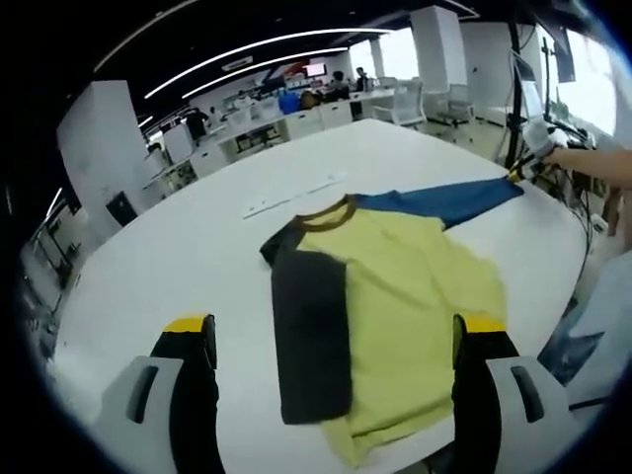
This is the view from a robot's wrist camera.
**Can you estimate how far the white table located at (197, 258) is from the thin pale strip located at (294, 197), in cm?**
29

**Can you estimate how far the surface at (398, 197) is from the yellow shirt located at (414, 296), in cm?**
24

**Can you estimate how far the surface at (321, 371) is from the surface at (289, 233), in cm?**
27

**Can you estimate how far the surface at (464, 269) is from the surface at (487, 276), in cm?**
4

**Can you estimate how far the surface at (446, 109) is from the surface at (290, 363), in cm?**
391

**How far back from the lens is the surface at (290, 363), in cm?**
21

